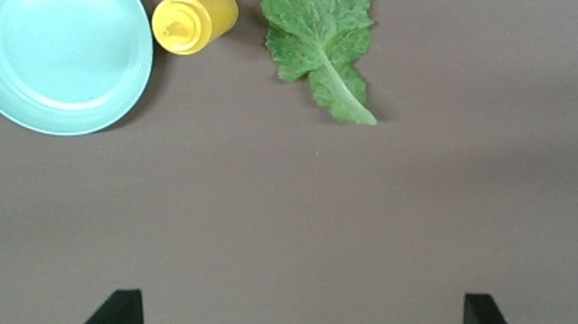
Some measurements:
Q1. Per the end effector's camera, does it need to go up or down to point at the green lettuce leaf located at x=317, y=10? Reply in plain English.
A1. It's up.

